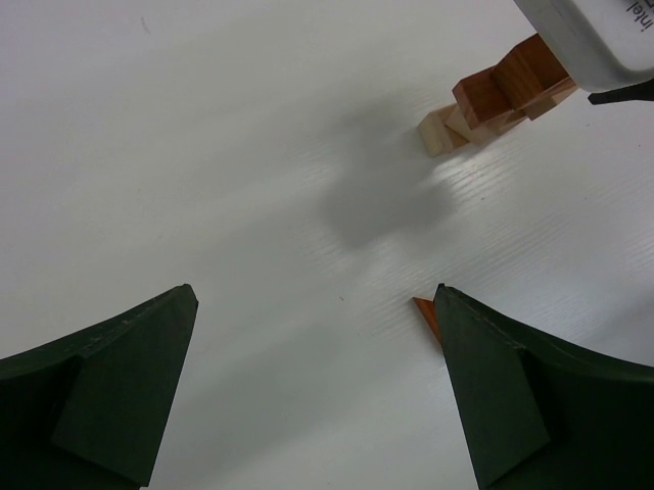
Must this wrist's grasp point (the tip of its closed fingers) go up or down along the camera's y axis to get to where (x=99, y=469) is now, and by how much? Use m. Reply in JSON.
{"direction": "down", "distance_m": 0.033}

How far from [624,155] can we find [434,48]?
0.19m

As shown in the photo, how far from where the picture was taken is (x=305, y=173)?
318mm

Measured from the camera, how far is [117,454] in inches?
3.83

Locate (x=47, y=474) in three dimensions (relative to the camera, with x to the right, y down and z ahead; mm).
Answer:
(-54, 44, 76)

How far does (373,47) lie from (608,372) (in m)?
0.32

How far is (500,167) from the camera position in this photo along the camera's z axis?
0.33 meters

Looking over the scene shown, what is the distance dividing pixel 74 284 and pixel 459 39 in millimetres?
367

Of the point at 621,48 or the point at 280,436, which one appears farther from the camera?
the point at 280,436

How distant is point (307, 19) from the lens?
32.7 cm

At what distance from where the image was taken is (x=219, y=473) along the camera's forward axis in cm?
29.6

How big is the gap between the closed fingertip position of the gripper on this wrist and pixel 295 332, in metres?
0.17

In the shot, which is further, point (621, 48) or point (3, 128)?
point (3, 128)

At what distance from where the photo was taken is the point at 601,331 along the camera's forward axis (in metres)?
0.33

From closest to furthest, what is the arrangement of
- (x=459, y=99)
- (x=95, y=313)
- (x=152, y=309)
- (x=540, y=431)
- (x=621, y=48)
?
(x=540, y=431)
(x=152, y=309)
(x=621, y=48)
(x=459, y=99)
(x=95, y=313)

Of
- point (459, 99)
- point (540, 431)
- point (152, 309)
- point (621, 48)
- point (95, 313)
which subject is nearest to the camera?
point (540, 431)

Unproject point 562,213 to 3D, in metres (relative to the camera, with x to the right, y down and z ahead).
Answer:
(0.196, -0.027, 0.336)

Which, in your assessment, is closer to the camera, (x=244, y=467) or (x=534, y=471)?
(x=534, y=471)

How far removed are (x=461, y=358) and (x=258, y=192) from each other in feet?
0.75

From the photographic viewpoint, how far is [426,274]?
32.1 centimetres

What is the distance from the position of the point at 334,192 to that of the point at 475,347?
22.5 cm

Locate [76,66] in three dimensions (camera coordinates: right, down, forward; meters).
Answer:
(-0.198, -0.139, 0.308)

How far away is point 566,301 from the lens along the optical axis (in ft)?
1.08

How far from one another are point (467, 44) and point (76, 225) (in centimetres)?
34.8

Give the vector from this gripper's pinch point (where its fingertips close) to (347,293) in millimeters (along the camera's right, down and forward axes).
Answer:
(20, 19, 165)

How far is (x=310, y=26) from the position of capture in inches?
12.88

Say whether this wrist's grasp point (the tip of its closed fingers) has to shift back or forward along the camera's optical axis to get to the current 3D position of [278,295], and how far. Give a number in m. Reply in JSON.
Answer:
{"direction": "forward", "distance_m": 0.160}
